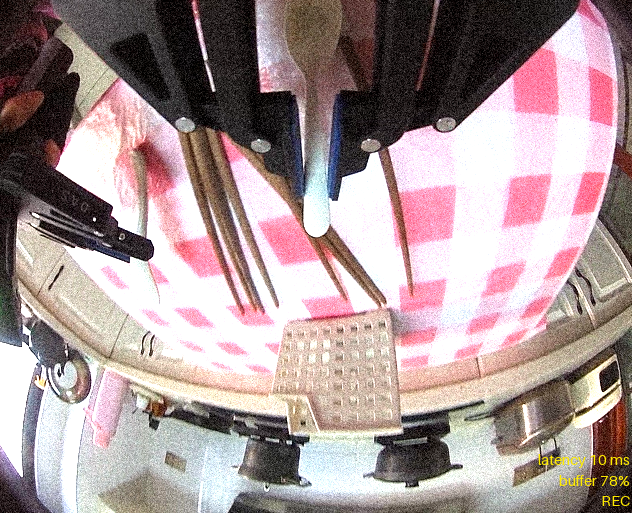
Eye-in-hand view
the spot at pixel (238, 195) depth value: 0.189 metres.
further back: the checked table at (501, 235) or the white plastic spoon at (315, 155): The checked table.
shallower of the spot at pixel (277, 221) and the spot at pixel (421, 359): The spot at pixel (277, 221).
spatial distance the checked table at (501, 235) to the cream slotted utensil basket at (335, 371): 0.227 metres.
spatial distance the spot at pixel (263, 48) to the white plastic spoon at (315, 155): 0.082 metres.
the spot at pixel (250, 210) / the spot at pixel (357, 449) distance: 1.041 metres.
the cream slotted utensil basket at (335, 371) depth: 0.252 metres.
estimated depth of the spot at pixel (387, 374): 0.229 metres.
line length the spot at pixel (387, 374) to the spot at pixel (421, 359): 0.241 metres.
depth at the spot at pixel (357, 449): 0.780 metres.
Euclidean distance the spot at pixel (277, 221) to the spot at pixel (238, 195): 0.040 metres.
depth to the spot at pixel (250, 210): 0.201 metres.
